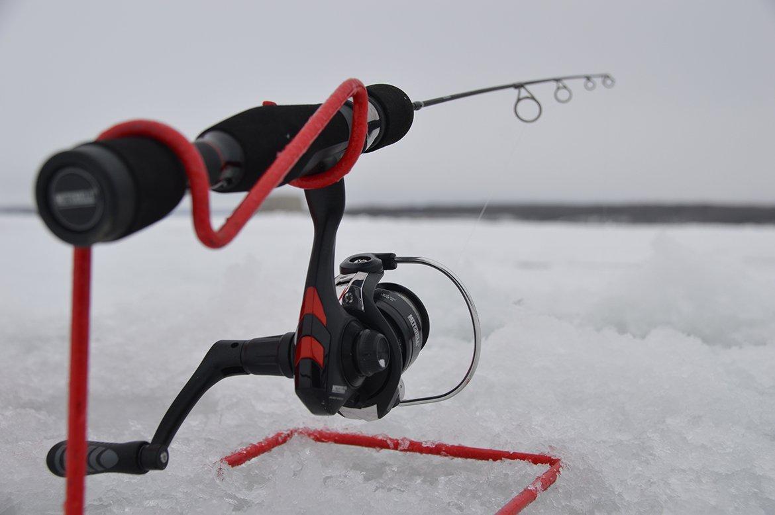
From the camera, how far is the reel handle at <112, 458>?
0.373 m
